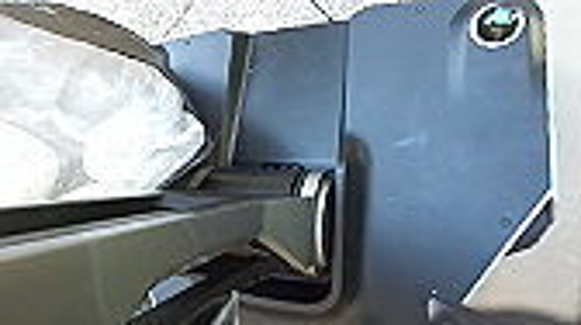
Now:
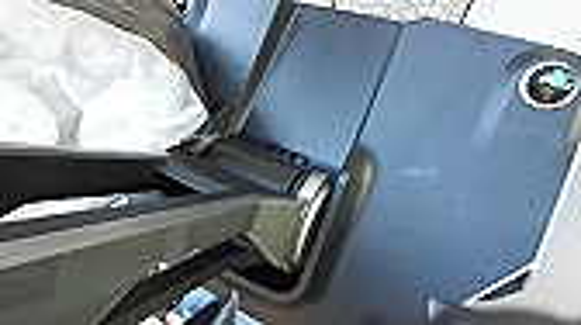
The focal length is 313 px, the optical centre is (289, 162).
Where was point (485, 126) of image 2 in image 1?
[454, 79]
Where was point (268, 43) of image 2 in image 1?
[233, 76]
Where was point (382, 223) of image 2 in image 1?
[393, 201]
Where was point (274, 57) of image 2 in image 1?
[243, 86]
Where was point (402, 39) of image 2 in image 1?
[352, 33]
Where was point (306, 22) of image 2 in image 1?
[263, 47]
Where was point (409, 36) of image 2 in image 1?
[357, 28]
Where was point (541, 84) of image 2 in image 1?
[488, 26]
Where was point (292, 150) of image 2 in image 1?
[285, 162]
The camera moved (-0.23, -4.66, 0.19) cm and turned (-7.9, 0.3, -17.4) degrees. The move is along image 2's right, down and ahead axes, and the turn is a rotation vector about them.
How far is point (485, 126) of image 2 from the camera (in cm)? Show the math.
Same point in image 1: (454, 79)
Lens distortion: small
Corrected for the turn = (454, 79) rotated by (7.9, -0.3, 17.4) degrees = (482, 88)
Shift in y = 88 - 126 = -38 px
Pixels from centre = 88 - 162 = -74 px
Depth = (focal length · move down - pixels from centre · move ahead) / shift = (313 · (-4.66) - (-74) · 0.19) / (-38) = (-1458.58 - (-14.06)) / (-38) = -1444.52 / (-38) = 38.0 cm
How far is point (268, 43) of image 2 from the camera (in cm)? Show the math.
Same point in image 1: (233, 76)
Lens distortion: small
Corrected for the turn = (233, 76) rotated by (7.9, -0.3, 17.4) degrees = (265, 14)
Shift in y = 14 - 43 = -29 px
Pixels from centre = 14 - 162 = -148 px
Depth = (focal length · move down - pixels from centre · move ahead) / shift = (313 · (-4.66) - (-148) · 0.19) / (-29) = (-1458.58 - (-28.12)) / (-29) = -1430.46 / (-29) = 49.3 cm
